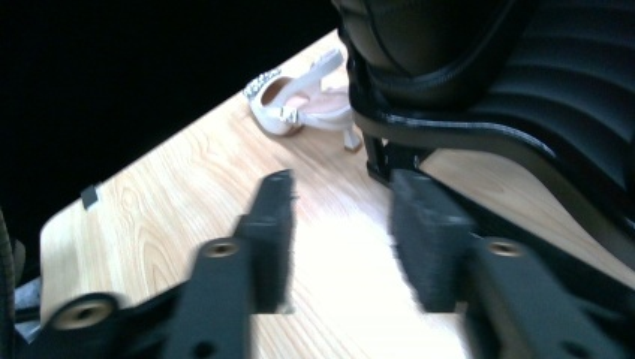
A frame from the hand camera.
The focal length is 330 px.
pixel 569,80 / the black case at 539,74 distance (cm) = 1.5
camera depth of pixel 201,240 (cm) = 34.2
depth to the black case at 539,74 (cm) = 18.1
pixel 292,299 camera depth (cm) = 26.8
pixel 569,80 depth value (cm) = 17.1
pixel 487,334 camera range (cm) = 6.3
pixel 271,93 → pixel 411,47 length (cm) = 28.0
